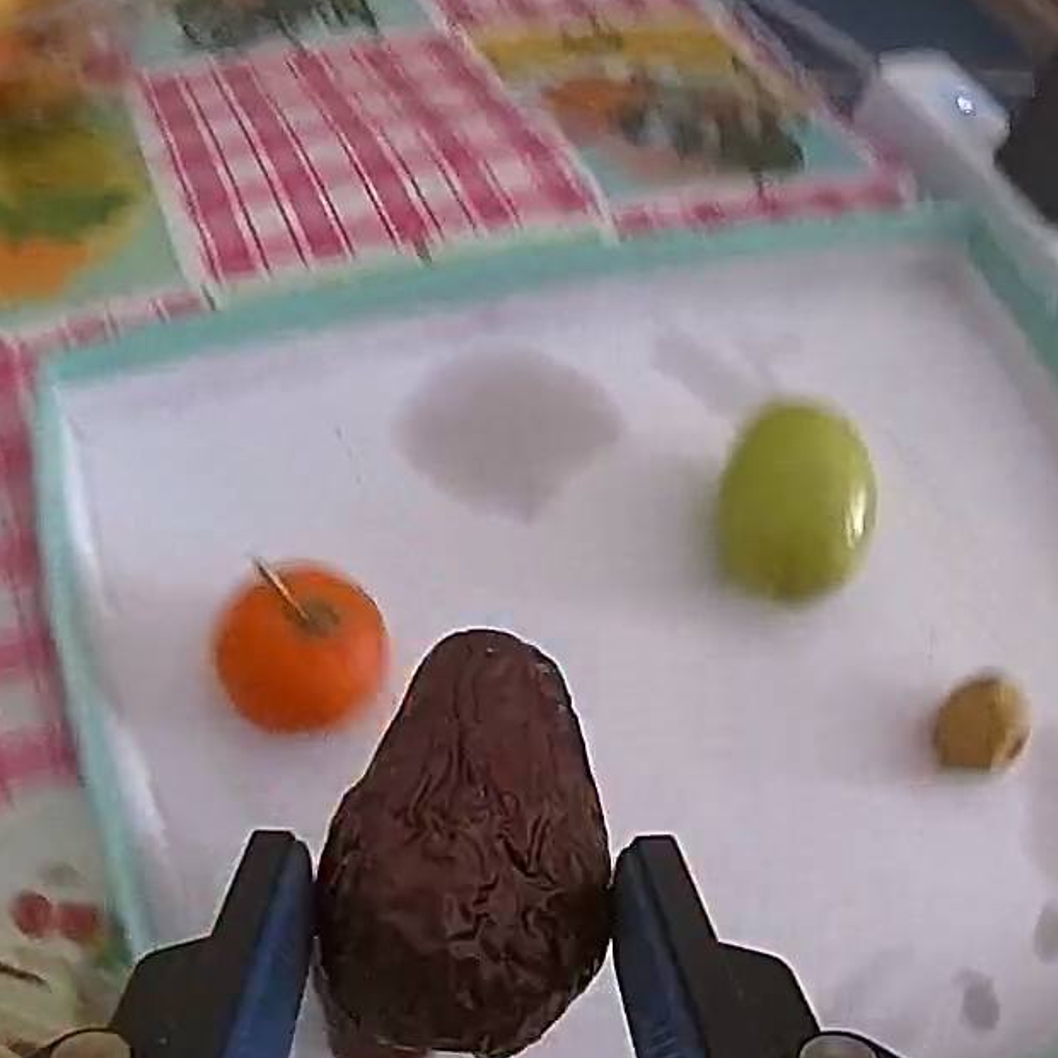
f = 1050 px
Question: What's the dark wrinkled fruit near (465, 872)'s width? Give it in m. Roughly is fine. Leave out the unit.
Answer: 0.03

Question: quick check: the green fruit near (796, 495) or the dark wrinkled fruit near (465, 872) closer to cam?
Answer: dark wrinkled fruit

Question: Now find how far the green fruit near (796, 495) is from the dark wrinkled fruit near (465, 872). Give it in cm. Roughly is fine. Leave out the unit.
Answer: 15

